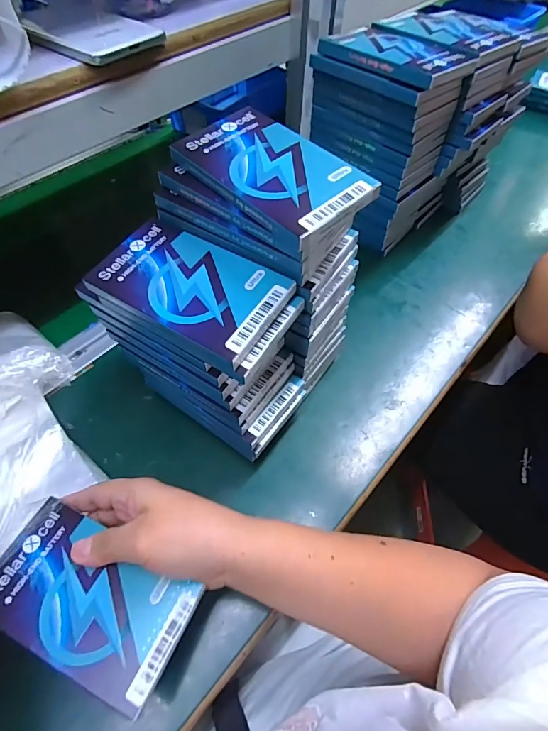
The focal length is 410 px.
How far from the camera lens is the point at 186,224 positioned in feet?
1.018

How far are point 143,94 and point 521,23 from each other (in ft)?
3.265

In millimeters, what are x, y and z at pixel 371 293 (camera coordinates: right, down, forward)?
(121, -90, 505)

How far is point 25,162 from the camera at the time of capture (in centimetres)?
31.4

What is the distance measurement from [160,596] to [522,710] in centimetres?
20.5

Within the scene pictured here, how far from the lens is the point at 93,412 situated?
0.407 m

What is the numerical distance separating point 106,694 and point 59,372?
0.271m

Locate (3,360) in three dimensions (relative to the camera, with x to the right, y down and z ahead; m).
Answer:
(-0.246, -0.004, 0.371)

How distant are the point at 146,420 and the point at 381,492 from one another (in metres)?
0.856

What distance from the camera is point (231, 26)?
38.5 cm

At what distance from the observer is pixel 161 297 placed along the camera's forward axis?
0.281 m

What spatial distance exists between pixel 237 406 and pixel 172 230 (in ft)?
0.477

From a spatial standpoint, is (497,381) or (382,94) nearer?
(382,94)

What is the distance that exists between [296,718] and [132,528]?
16.5cm

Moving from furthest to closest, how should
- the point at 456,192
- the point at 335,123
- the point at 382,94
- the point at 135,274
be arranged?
the point at 456,192 → the point at 335,123 → the point at 382,94 → the point at 135,274

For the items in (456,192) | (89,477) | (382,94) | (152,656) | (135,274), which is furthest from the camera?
(456,192)

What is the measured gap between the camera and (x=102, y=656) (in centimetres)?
24.4

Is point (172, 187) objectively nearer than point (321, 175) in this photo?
No

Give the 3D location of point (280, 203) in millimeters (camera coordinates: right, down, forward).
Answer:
(4, -104, 261)

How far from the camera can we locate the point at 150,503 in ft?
0.868

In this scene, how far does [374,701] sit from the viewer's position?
0.239 meters

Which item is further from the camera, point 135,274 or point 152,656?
point 135,274

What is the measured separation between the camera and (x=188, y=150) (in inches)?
11.45
